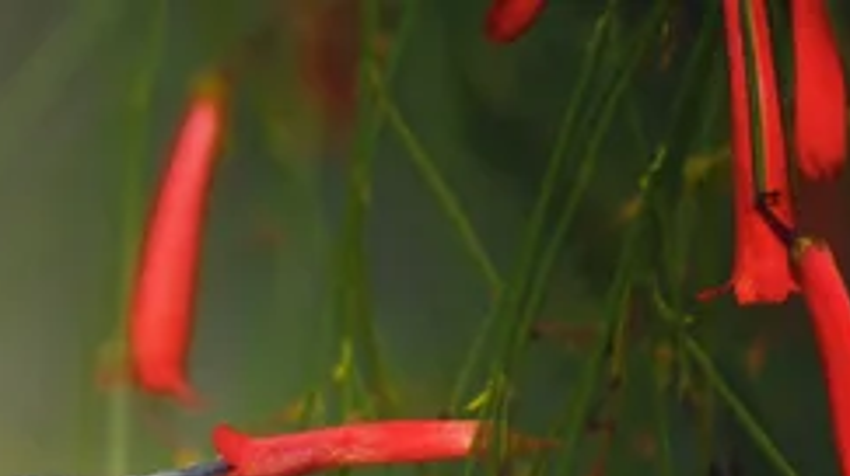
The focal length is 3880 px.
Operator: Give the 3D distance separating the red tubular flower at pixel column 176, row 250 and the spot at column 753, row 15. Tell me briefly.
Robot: About 0.065 meters apart.
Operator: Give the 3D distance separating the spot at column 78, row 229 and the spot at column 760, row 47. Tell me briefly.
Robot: About 0.155 meters apart.
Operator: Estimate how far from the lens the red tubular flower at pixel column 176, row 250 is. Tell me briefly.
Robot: Around 0.328 meters.
